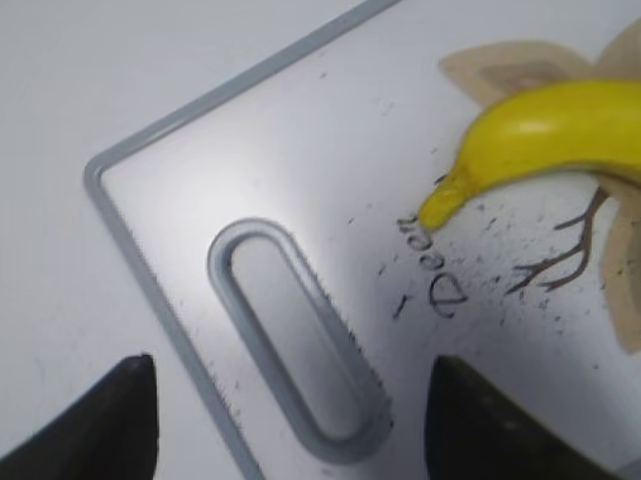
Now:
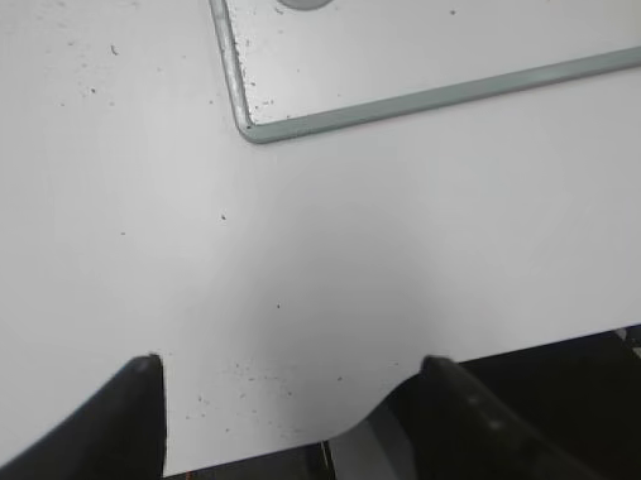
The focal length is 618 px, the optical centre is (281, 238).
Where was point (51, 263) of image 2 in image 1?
out of view
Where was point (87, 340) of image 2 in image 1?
out of view
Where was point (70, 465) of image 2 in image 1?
on the gripper
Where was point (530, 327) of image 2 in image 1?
out of view
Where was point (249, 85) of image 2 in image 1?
out of view
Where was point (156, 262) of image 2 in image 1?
out of view
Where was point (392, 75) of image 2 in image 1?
out of view
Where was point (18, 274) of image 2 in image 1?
out of view
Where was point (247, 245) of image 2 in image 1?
out of view
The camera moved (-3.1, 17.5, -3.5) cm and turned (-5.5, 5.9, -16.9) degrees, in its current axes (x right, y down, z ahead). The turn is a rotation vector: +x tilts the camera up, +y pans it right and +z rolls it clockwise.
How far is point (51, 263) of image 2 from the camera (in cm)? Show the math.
Same point in image 1: out of view, so can't triangulate
Estimated depth ~ 30.6 cm
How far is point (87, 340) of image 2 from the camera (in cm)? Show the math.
Same point in image 1: out of view, so can't triangulate
Estimated depth ~ 30.9 cm
